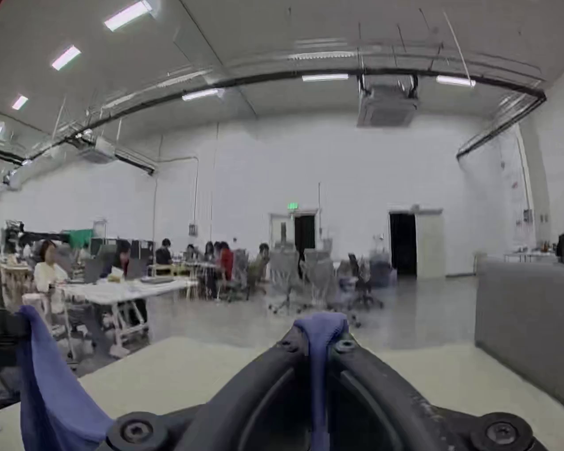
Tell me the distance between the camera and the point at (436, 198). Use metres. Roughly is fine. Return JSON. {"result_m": 6.5}
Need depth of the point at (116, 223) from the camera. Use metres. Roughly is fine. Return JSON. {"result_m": 8.9}
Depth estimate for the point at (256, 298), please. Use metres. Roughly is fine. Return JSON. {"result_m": 5.4}
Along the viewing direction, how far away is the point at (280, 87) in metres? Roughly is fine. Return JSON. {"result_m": 6.3}
